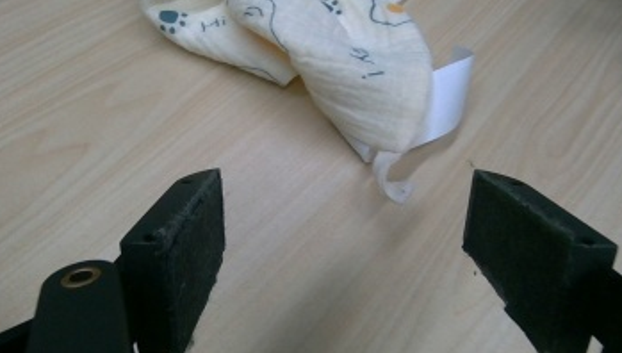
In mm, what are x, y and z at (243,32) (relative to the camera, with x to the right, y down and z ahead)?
(-34, -73, 195)

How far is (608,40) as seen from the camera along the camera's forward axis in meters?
0.231

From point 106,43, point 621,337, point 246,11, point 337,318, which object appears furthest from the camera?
point 106,43

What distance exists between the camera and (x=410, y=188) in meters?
0.177

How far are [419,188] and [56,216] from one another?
160 mm

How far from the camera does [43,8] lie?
22.0cm

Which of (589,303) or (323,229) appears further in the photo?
(323,229)

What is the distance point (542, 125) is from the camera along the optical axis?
0.198 metres

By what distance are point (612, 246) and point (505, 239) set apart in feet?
0.069

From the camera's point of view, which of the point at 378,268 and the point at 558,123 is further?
the point at 558,123

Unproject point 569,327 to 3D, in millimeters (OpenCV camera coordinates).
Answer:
(47, 27, 70)

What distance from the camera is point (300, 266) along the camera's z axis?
0.159 m

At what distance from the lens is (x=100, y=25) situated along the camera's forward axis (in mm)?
216

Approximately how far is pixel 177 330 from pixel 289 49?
126 millimetres

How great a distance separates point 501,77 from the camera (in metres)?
0.213

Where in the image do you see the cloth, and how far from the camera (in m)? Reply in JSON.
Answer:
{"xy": [327, 38], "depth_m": 0.172}

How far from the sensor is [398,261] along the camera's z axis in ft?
0.528
